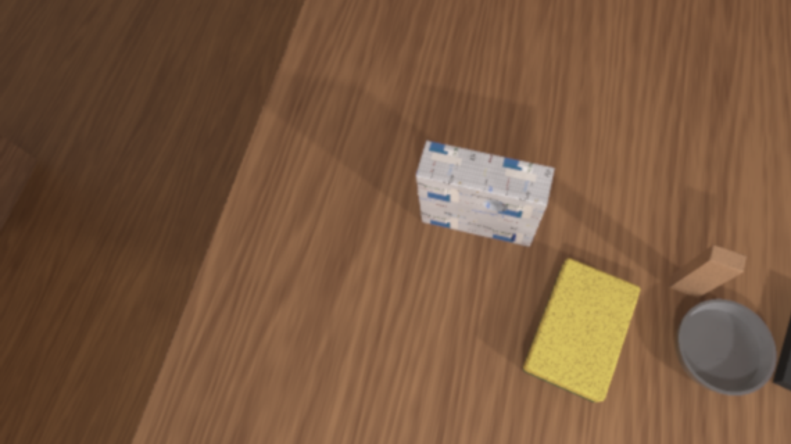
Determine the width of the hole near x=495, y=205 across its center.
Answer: 0.9 inches
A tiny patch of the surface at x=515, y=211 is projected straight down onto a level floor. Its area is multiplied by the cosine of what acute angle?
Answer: 90 deg
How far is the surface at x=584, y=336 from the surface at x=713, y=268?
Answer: 4.9 inches
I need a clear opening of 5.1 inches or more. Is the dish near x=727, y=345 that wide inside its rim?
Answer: no
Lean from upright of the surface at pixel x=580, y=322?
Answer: 90 deg
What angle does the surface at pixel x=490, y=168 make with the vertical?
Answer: 90 deg
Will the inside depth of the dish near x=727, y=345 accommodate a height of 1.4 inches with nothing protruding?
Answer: no
